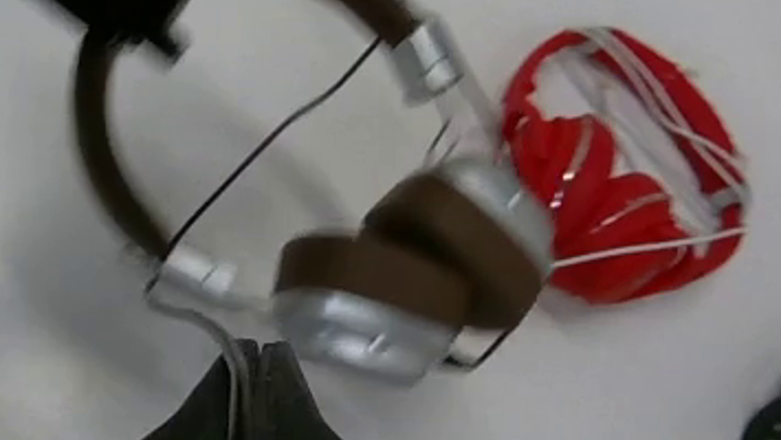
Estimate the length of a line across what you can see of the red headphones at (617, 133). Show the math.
Real span ≈ 17.9 cm
Edges: (585, 29), (667, 289)
Span in the image = √((667 − 585)² + (289 − 29)²) = 273 px
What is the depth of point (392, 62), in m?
0.36
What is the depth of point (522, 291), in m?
0.33
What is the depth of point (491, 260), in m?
0.32
